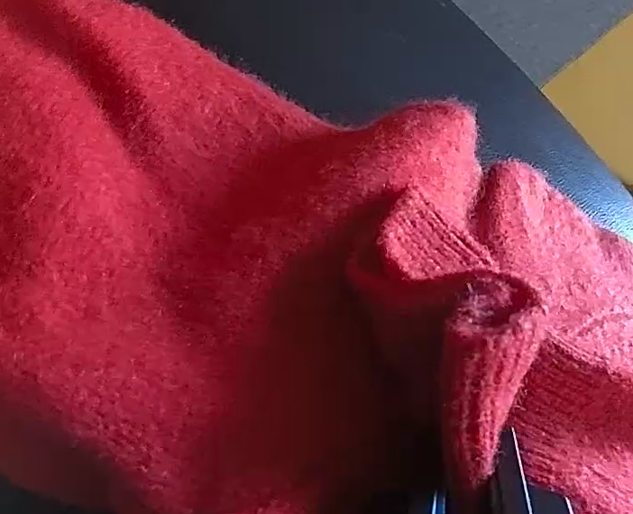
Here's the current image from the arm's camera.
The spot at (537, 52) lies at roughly 744 mm from the camera.
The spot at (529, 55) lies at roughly 751 mm from the camera.
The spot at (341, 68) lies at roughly 205 mm from the camera.
